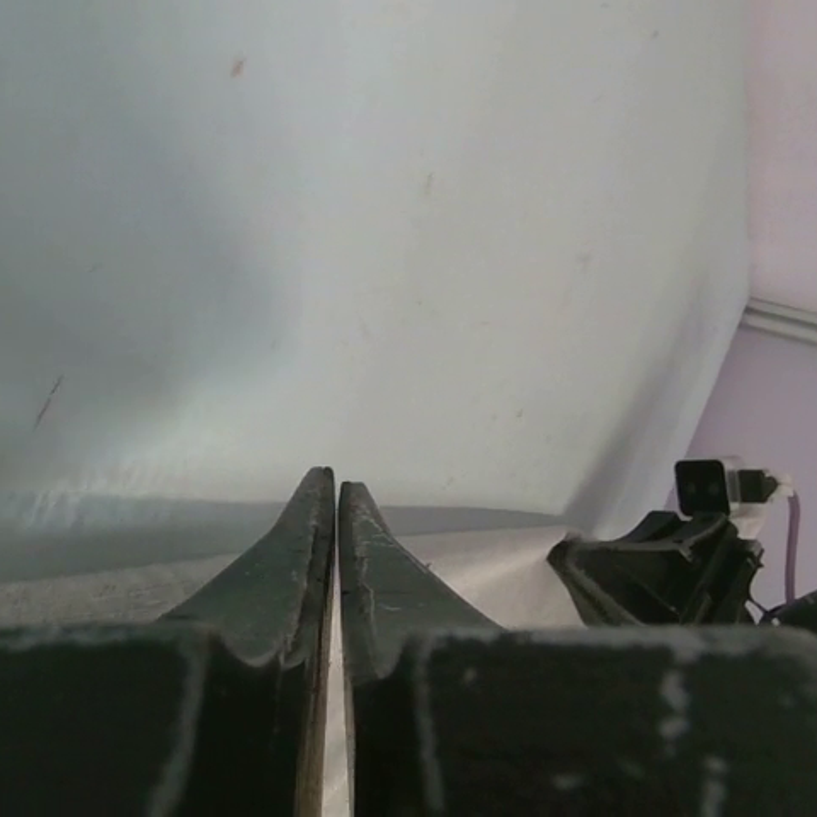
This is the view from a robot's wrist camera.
**Do you know how far the fingertips are from the cloth @ (43, 593)? Tell me briefly.**
5.7 cm away.

